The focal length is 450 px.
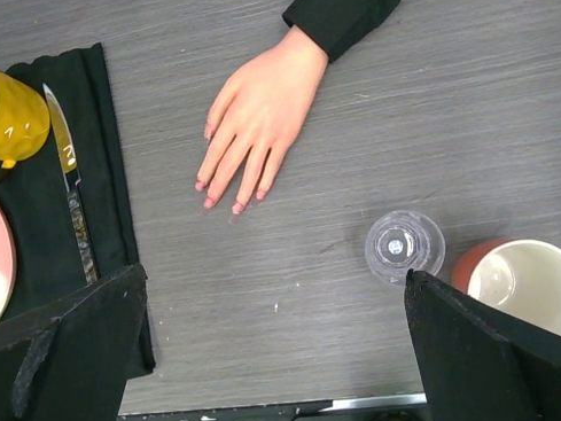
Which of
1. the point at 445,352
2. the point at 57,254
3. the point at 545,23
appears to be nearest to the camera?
the point at 445,352

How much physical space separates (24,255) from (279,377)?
30.2 centimetres

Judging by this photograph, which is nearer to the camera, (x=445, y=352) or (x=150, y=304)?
(x=445, y=352)

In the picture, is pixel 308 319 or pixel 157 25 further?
pixel 157 25

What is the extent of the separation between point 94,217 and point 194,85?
0.566 ft

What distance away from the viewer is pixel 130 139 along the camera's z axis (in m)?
0.47

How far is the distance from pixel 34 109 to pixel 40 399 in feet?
1.46

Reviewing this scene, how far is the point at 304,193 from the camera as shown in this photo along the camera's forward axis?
44.7cm

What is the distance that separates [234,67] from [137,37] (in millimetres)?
112

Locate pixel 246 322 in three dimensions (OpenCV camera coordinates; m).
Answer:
(-0.035, 0.114, 0.451)

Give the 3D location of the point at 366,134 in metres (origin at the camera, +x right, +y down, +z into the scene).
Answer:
(0.084, -0.073, 0.440)

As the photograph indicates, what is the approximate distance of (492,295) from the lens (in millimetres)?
410

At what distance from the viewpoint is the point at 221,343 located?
1.490 ft

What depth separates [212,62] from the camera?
46.4cm

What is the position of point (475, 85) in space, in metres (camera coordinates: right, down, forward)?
(0.184, -0.118, 0.426)

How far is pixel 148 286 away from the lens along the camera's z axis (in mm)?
468

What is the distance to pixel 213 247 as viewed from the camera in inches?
18.04

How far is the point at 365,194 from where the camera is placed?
1.437ft

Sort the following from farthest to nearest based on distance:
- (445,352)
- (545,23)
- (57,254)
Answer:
(57,254), (545,23), (445,352)

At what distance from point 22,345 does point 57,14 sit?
51.4 cm

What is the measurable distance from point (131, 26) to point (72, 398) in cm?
46.2

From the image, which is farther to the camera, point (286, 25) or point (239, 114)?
point (286, 25)

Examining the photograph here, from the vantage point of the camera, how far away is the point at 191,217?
1.519ft
